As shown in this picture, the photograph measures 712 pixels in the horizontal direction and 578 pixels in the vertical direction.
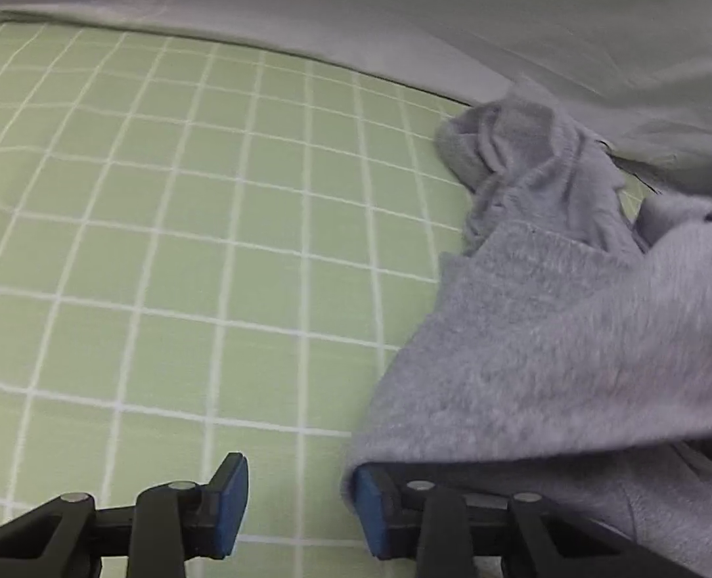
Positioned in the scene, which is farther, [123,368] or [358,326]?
[358,326]

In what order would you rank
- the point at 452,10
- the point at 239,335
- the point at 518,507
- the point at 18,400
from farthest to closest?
the point at 452,10 > the point at 239,335 > the point at 18,400 > the point at 518,507

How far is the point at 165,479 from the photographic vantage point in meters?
0.166

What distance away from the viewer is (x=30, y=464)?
0.147m

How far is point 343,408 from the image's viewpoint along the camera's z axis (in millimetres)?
211

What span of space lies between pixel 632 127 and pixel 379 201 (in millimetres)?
345

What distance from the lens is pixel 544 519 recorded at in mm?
82

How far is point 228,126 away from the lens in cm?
29.5

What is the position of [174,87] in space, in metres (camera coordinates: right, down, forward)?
(-0.120, -0.143, 0.303)

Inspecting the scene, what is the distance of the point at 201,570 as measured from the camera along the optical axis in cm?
15.1

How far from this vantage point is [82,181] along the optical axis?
0.759ft

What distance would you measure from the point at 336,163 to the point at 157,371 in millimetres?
179

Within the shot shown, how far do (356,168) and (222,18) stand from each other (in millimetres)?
191

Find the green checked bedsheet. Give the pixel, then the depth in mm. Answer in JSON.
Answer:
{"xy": [37, 265], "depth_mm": 195}

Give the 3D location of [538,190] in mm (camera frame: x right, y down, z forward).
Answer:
(114, -63, 288)

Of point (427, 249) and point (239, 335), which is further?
point (427, 249)

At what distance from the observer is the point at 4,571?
0.050 metres

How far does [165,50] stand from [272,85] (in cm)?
9.0
